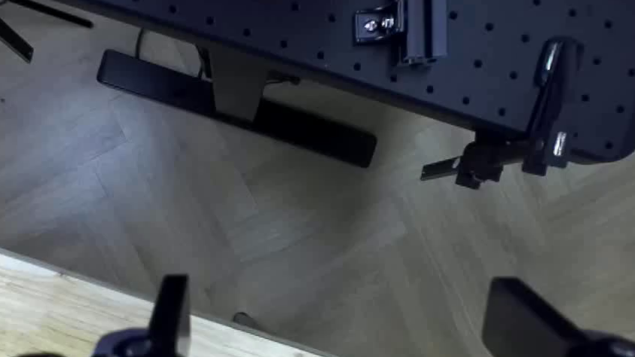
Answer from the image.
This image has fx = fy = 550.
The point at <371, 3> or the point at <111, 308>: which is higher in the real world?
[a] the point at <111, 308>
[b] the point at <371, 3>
[b]
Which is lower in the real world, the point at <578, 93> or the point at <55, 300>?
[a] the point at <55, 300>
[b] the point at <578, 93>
[a]
